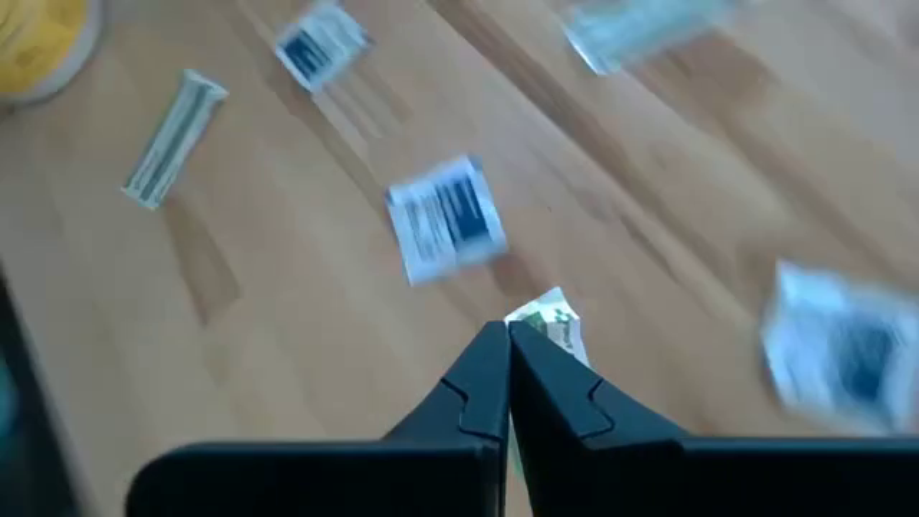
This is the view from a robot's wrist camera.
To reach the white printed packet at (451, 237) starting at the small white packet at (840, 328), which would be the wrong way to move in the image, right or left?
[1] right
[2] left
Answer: [1] right
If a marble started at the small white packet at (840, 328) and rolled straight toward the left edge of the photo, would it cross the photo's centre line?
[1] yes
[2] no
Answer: [1] yes
